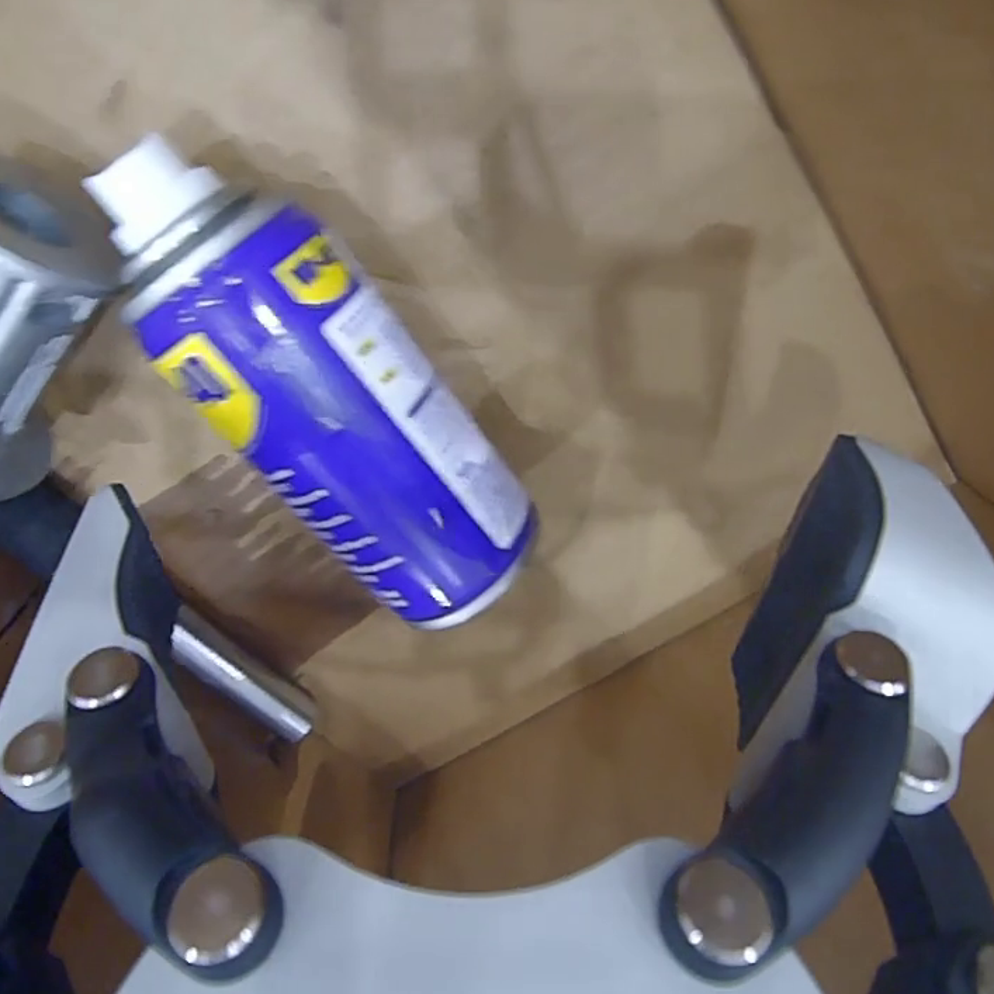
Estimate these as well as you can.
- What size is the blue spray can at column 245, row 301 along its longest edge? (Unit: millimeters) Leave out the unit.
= 118
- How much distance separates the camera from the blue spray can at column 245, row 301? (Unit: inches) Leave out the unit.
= 4.9
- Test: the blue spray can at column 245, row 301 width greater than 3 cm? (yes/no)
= Yes.
